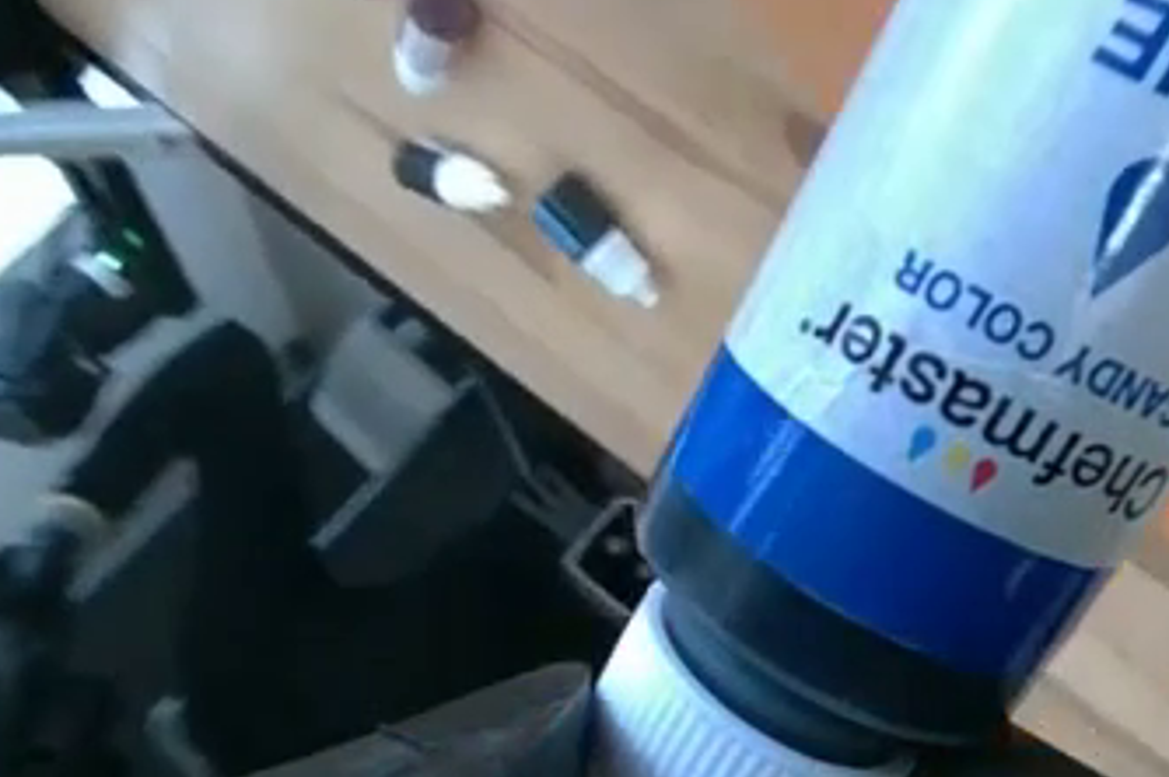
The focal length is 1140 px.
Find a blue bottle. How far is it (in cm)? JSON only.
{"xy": [1076, 278], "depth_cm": 6.8}
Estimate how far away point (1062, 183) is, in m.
0.07
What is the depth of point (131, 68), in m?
0.56
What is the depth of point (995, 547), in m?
0.07
